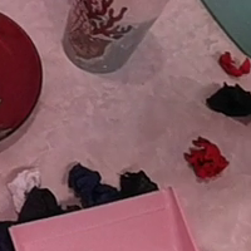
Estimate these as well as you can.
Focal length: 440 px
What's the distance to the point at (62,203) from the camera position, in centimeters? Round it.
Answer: 37 cm
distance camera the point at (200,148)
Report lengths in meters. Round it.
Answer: 0.43 m
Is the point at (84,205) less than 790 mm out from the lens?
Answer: yes
